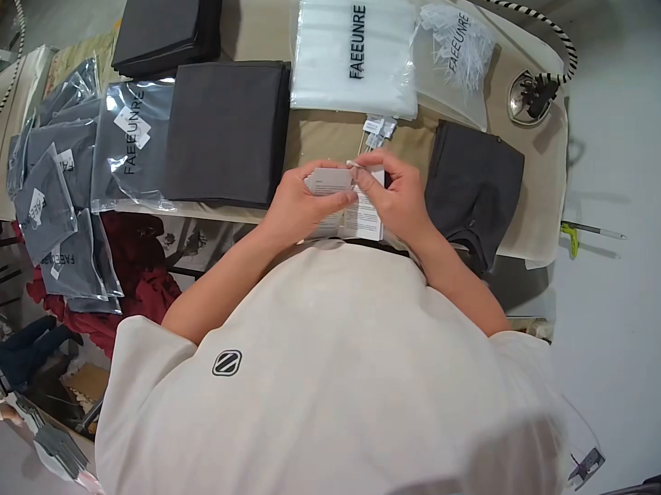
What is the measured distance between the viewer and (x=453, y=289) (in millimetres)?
365

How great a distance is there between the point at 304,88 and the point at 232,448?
660mm

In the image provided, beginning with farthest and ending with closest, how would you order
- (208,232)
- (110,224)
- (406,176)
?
1. (208,232)
2. (110,224)
3. (406,176)

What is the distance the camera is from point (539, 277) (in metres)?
0.952

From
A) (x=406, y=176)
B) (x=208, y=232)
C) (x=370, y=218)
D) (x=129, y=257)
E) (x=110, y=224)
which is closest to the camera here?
(x=406, y=176)

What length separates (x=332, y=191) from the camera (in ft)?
1.163

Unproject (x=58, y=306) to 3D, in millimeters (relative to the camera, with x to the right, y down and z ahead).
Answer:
(-1110, 241, 727)

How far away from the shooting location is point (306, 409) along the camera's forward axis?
7.13 inches

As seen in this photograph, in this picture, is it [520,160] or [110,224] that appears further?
[110,224]

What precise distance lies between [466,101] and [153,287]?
40.94 inches

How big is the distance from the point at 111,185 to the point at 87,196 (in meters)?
0.102

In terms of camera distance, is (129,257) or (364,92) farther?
(129,257)

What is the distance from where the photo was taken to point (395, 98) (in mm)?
580

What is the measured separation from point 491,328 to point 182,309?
461 millimetres

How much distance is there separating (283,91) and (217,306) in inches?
18.84

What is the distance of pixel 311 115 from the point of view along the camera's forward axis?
24.17 inches

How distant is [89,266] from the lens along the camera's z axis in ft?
1.930

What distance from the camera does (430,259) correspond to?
356mm

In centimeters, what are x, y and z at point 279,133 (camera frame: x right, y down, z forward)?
(-11.0, -25.3, 58.1)

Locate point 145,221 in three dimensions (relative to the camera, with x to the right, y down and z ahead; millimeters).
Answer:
(-640, -93, 828)

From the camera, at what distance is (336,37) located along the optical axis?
1.820 feet

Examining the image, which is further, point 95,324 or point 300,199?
point 95,324

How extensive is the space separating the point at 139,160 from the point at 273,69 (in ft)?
1.306
